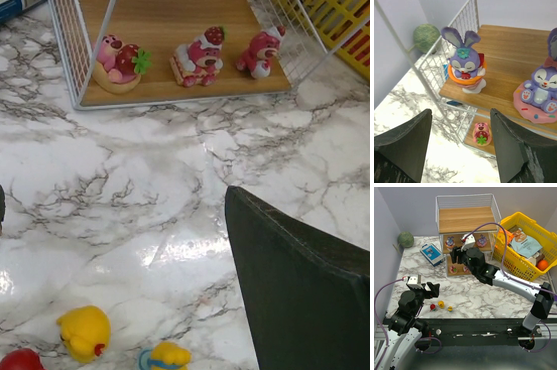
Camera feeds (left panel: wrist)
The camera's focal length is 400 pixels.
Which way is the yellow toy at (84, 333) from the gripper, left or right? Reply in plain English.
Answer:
With the gripper as reference, the yellow toy at (84, 333) sits to the left.
